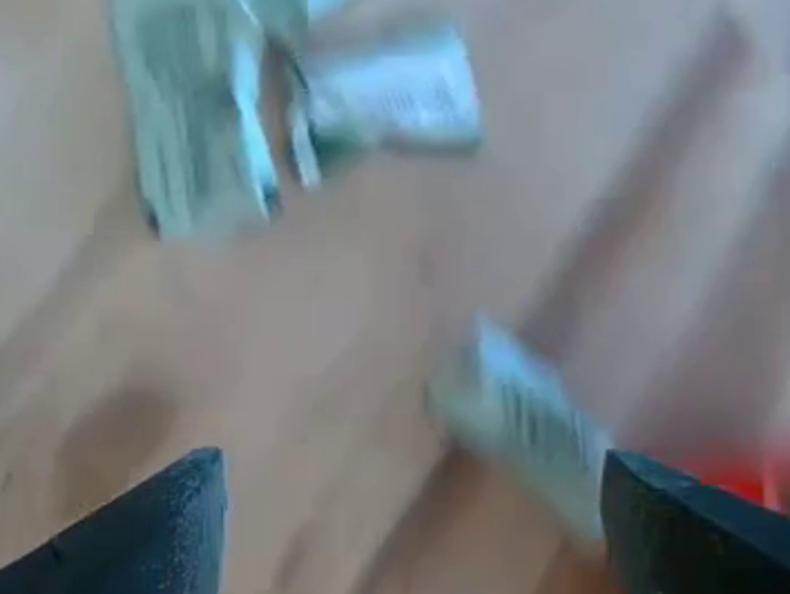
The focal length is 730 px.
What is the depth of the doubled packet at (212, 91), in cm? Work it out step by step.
Physical size: about 3.0 cm
Edge pixels: (132, 102), (258, 86)
Apparent size = sqrt((258 - 132)^2 + (102 - 86)^2) = 127 px
Depth = focal length * physical size / apparent size = 730 * 3.0 / 127 = 17.2 cm
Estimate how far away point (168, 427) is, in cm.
16.2
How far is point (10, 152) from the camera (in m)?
0.154
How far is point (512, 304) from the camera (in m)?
0.198
